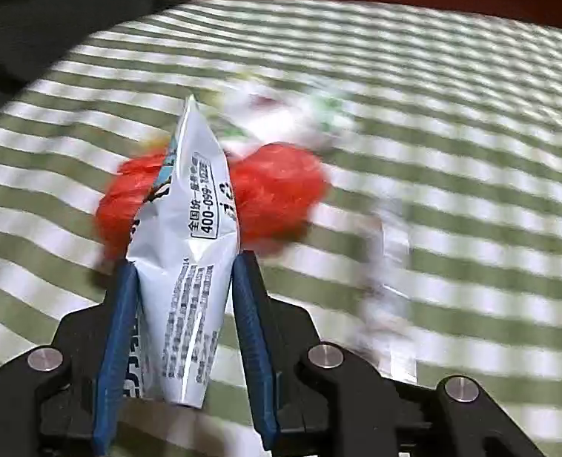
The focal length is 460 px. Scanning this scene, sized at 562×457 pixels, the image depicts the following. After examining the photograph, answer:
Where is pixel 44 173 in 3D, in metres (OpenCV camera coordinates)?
(-0.124, -0.027, 0.216)

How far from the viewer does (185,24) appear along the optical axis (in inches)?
14.57

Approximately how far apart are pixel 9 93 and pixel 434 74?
1352 millimetres

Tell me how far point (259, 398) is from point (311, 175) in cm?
12.1

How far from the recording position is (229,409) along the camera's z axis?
6.18 inches

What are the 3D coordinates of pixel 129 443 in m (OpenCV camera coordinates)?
(-0.049, 0.078, 0.143)

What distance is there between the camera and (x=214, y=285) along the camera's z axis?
0.117 m

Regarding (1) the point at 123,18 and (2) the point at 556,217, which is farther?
(1) the point at 123,18

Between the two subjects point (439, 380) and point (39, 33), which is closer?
point (439, 380)

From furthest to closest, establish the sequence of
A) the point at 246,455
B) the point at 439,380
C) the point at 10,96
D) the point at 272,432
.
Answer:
the point at 10,96 → the point at 439,380 → the point at 246,455 → the point at 272,432

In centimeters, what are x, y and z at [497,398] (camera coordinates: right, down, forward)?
(9.1, 7.1, 16.3)

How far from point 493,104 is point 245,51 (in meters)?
0.191

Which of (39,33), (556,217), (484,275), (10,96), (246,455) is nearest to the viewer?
(246,455)

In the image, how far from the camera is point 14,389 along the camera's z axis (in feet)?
0.215

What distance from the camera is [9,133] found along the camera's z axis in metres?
0.240

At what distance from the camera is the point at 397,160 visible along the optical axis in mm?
248

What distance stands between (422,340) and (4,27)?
4.588 ft

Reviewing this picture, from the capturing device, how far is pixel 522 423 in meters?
0.154

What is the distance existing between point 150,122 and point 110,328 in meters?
0.189

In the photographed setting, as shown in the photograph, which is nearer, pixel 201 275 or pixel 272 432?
pixel 272 432

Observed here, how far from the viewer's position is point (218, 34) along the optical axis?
0.364m

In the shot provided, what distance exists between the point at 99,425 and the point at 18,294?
0.132m

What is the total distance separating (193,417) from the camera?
15.3 cm
